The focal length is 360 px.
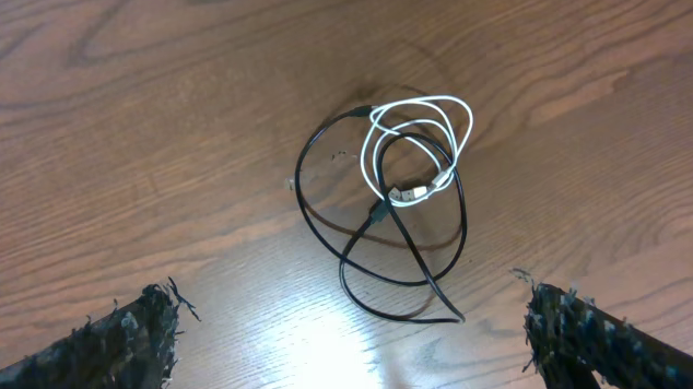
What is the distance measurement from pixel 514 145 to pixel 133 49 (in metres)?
0.411

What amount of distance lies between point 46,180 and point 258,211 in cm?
22.2

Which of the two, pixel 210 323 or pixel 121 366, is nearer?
pixel 121 366

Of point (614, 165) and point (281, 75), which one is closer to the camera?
point (281, 75)

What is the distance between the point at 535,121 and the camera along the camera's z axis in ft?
1.255

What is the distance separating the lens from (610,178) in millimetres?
392

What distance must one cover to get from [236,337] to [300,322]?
0.071 meters

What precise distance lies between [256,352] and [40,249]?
0.253 meters

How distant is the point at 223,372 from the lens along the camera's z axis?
390 millimetres

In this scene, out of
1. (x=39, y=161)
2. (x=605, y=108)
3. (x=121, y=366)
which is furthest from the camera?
(x=605, y=108)

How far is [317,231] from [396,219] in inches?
3.35

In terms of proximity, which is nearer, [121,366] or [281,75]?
[121,366]

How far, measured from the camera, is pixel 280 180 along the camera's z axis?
1.229 feet

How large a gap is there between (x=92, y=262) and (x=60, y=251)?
3.4 centimetres

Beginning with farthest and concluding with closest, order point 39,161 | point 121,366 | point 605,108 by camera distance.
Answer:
point 605,108 > point 39,161 > point 121,366

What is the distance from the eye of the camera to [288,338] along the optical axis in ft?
1.280

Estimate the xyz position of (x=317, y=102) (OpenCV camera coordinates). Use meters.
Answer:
(-0.030, -0.096, 0.369)

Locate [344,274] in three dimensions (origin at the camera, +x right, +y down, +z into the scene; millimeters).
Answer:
(-2, 87, 387)

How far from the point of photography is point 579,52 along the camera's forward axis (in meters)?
0.378

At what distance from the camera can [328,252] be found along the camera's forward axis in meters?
0.384

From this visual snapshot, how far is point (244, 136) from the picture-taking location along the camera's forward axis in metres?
0.369

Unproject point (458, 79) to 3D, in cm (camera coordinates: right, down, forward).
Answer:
(11.8, -12.2, 37.4)

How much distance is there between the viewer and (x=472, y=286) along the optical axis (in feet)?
1.297
